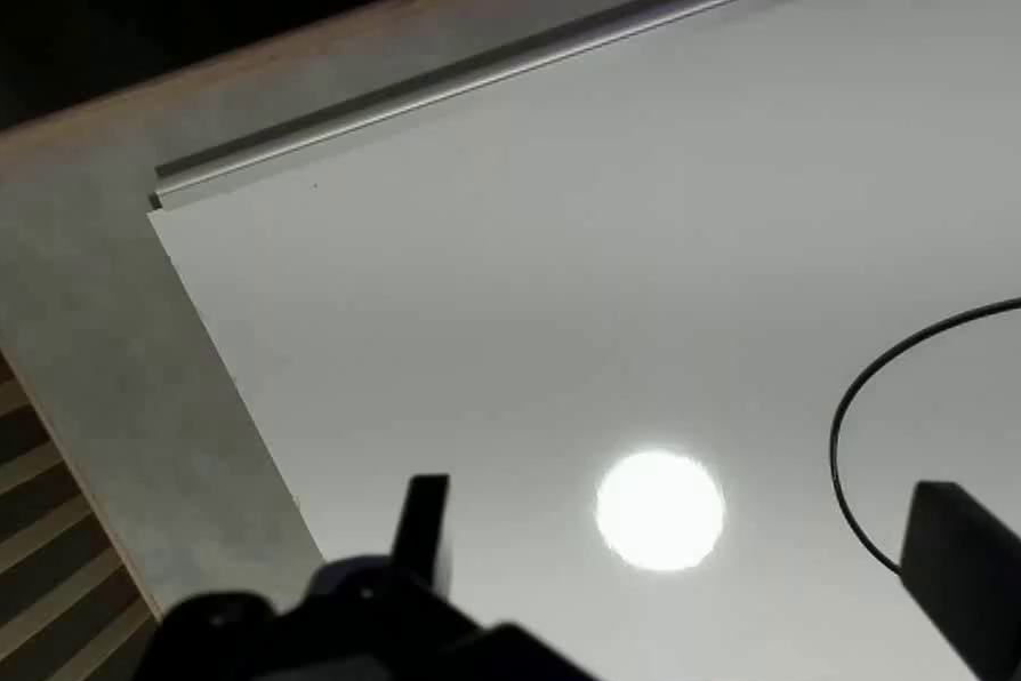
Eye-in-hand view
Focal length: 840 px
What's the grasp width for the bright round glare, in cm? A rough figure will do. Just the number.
9
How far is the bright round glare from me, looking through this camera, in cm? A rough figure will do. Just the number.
58
